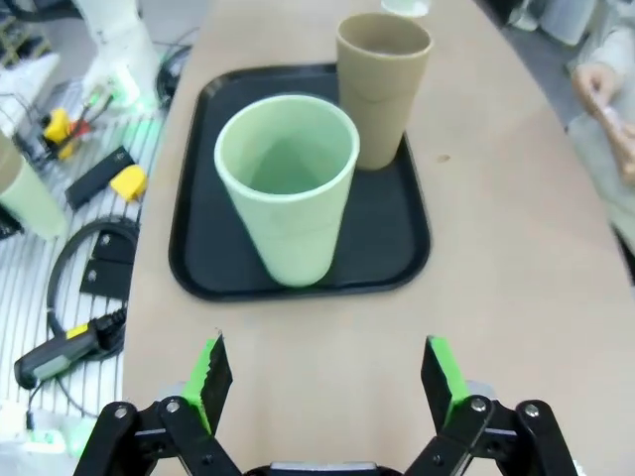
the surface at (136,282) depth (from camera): 339 mm
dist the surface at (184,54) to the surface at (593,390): 944 mm
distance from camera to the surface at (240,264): 349 mm
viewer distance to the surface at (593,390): 282 mm
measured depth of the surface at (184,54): 700 mm
